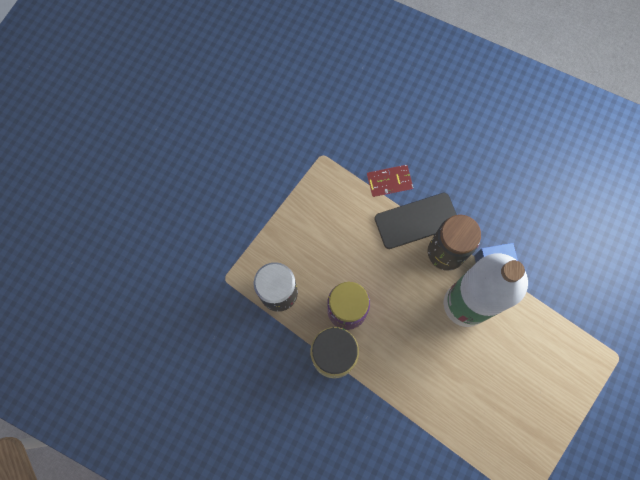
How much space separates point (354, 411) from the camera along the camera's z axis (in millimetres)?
1119

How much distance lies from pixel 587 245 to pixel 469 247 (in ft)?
1.00

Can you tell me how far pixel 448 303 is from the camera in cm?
112.3

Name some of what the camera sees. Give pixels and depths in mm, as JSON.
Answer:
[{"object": "jar", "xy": [334, 352], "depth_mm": 1034}, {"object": "bottle", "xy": [486, 290], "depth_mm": 918}]

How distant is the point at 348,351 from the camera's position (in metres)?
1.03

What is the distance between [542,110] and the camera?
1.27 metres

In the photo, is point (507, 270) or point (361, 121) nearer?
point (507, 270)

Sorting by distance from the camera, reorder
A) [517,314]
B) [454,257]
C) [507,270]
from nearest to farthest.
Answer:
1. [507,270]
2. [454,257]
3. [517,314]

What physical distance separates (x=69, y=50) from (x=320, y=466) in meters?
1.02

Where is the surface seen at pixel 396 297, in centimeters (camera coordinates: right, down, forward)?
(14.8, 11.2, 117.3)

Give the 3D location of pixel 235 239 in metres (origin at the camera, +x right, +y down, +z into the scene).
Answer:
(-0.169, -0.001, 1.208)

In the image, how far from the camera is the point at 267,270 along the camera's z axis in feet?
3.53

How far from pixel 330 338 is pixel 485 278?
28.6 centimetres

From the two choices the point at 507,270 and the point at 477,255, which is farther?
the point at 477,255

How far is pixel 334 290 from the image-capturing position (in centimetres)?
106.7

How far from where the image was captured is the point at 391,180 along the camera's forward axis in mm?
1234

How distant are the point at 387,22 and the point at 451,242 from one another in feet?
1.85

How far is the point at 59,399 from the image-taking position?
44.55 inches
